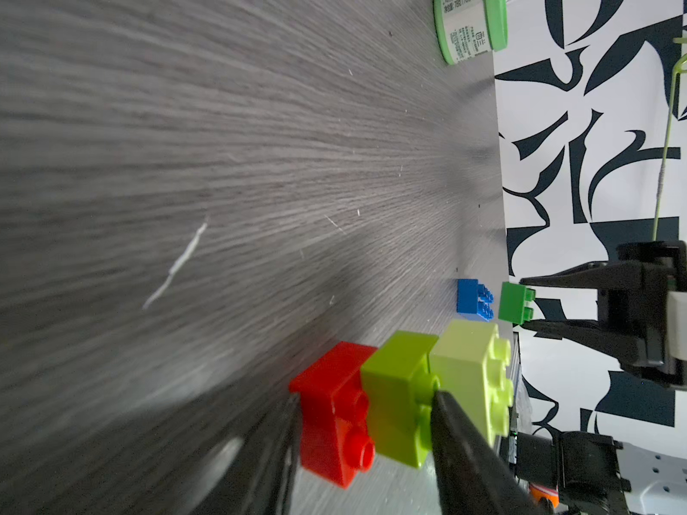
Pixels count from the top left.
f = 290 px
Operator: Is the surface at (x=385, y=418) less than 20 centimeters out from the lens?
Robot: yep
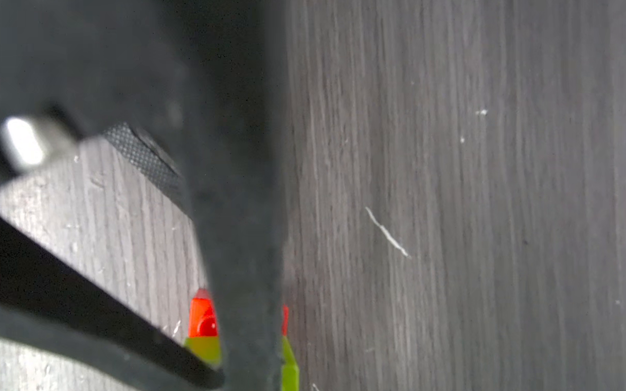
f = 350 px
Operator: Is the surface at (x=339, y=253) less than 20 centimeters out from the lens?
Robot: yep
